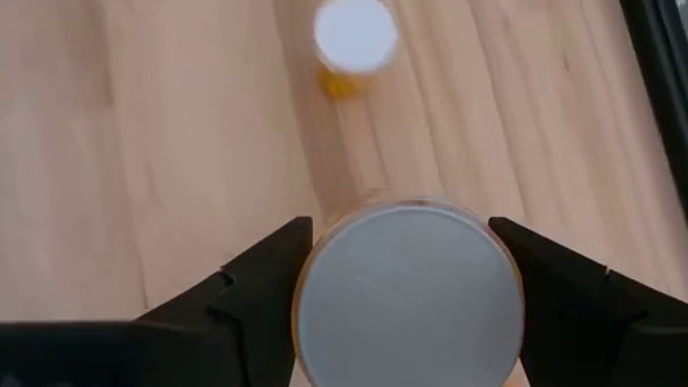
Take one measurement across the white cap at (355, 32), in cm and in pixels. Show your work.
True size ≈ 4.6 cm
Edges: (314, 32), (397, 32)
Size in the image = 397 - 314 = 83 px
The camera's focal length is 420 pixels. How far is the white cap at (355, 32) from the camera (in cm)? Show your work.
Depth = focal length · true size / size in the image = 420 · 4.6 / 83 = 23.3 cm
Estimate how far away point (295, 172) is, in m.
0.280
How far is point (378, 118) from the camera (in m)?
0.297
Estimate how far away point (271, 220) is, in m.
0.273
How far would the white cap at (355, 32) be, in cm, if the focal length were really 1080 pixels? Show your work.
Depth = focal length · true size / size in the image = 1080 · 4.6 / 83 = 59.9 cm
